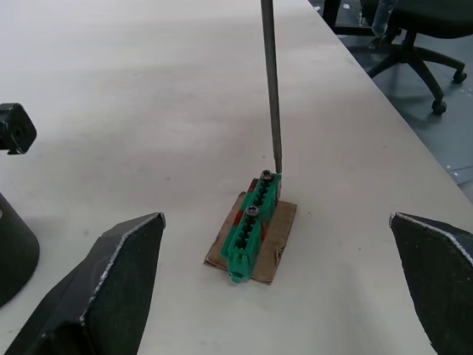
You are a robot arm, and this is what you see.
**I need the width of the small green screw block near (244, 241).**
approximately 0.6 inches

**What's the distance to the small green screw block near (244, 241) from the camera position?**
approximately 5.1 inches

